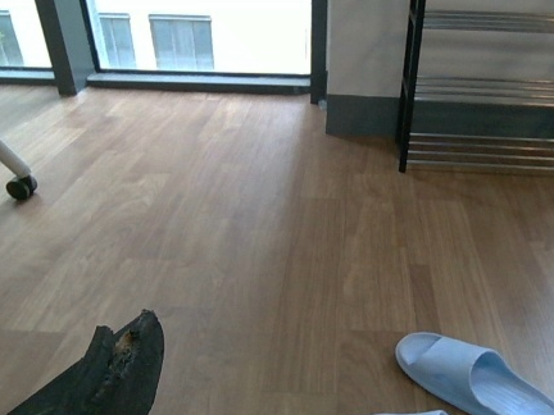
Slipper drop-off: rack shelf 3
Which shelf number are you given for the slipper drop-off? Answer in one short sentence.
The slipper drop-off is rack shelf 3.
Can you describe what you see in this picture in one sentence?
I see a wood-look floor in a room with a large window at the back, a black-framed metal rack on the right, a light blue slipper near the front, and a wheel at the left edge.
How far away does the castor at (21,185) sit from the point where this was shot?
~1220mm.
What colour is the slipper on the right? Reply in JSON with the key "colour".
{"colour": "light blue"}
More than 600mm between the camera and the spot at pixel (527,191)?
Yes.
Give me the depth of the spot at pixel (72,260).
~990mm.
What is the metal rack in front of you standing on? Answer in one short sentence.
The metal rack is standing on the wooden floor.
